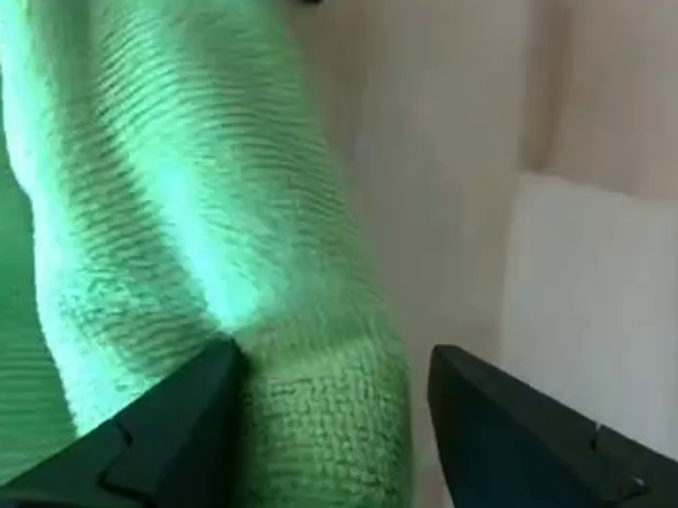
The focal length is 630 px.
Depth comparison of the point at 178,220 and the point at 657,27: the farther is the point at 657,27.
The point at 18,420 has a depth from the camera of 11.3 centimetres.
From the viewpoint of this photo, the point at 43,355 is 11.7 centimetres away.
